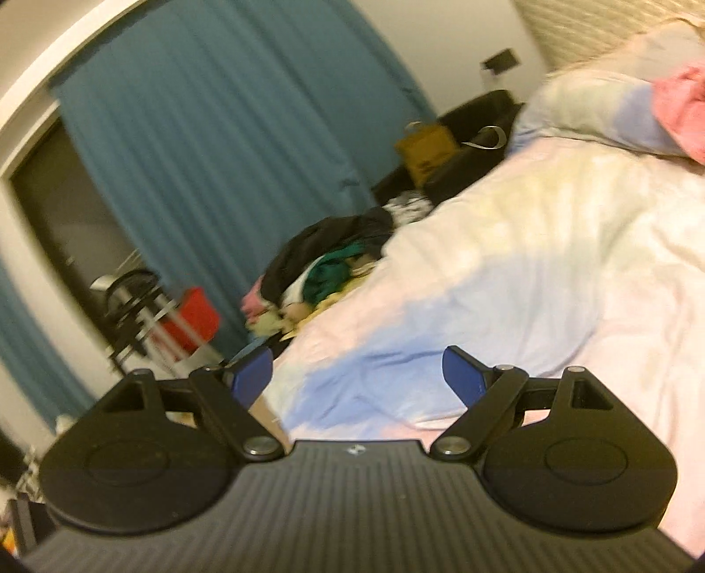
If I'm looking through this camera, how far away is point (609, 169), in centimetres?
40.7 cm
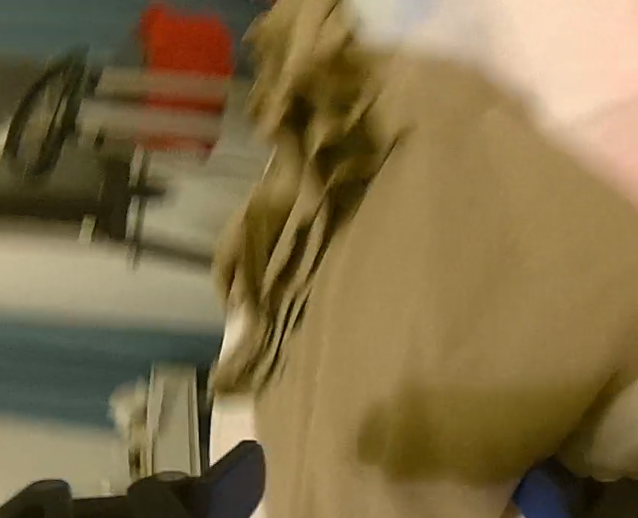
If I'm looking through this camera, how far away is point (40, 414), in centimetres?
184.2 cm
